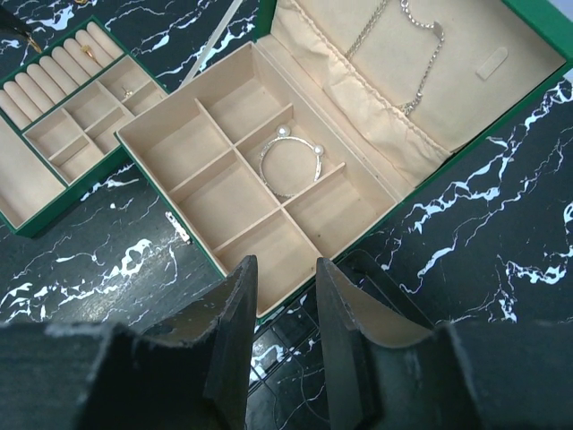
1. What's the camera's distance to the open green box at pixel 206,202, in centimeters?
37.6 centimeters from the camera.
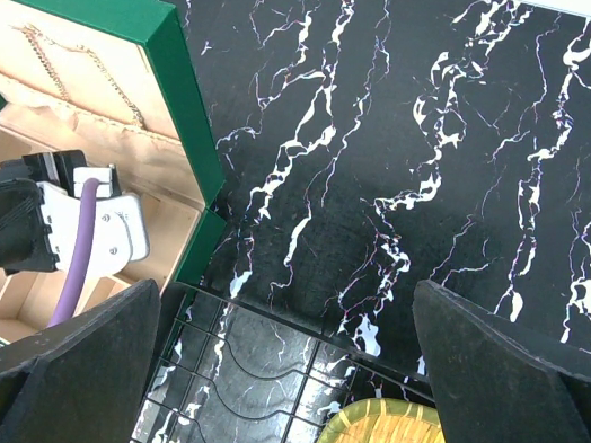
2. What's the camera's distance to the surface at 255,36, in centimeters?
45.4 centimeters from the camera.
